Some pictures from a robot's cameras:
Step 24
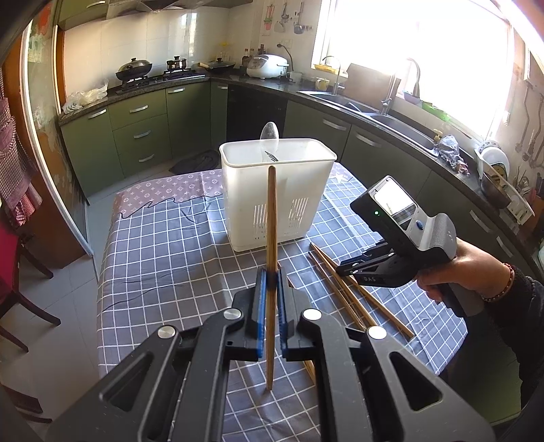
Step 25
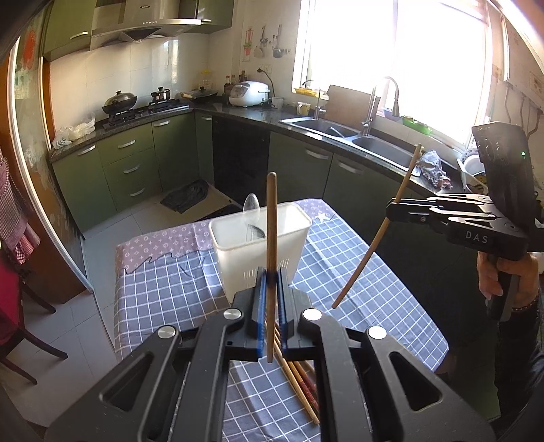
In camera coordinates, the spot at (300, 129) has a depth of 101.7 centimetres.
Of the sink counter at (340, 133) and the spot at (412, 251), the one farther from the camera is the sink counter at (340, 133).
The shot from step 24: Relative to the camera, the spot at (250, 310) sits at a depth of 8.0 centimetres.
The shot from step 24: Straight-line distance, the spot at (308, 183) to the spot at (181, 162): 183.2 centimetres.
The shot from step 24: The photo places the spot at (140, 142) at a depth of 135.7 centimetres.
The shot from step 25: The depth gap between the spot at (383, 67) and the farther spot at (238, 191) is 63.8 centimetres.
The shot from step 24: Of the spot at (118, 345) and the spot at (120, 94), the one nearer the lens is the spot at (118, 345).
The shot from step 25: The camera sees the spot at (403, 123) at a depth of 102.5 centimetres.
